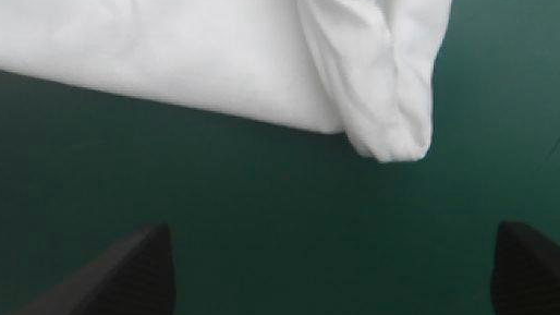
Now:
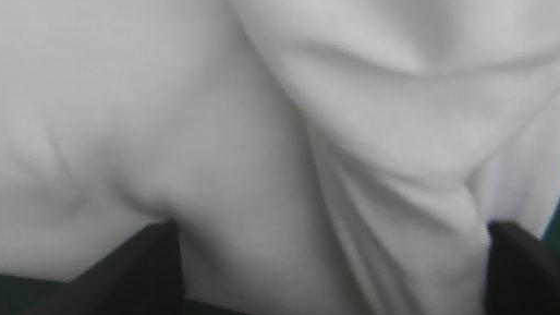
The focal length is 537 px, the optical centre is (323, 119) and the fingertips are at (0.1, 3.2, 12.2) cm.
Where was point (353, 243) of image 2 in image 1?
[316, 45]
